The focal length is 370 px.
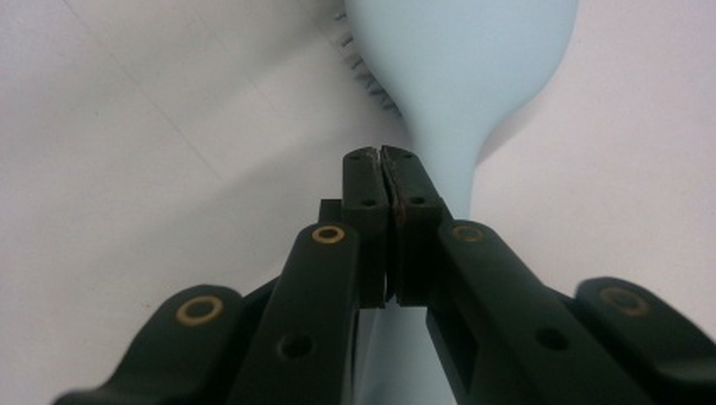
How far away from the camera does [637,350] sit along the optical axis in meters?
0.047

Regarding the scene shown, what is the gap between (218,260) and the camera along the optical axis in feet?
0.406

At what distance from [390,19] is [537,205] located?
0.305 ft

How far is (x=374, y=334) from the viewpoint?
96 millimetres

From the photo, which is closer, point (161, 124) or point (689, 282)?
point (161, 124)

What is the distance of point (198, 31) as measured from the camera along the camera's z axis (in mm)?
122

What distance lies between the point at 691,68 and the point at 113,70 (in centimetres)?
22.3

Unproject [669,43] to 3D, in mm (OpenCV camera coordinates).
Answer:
(130, -67, 151)

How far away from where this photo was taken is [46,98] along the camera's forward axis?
11.5 cm

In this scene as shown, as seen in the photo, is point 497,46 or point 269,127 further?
point 269,127

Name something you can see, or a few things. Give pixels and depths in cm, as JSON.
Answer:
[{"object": "hairbrush", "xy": [460, 68], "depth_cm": 9.2}]

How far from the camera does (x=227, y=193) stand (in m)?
0.124

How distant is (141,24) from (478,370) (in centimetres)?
13.8

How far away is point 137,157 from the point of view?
0.391ft

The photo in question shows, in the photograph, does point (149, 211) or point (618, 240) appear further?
point (618, 240)

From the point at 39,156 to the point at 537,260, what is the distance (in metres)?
0.177

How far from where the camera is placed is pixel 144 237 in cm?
12.0

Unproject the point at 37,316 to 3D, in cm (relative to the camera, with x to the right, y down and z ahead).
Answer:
(-10.1, 3.6, 11.5)
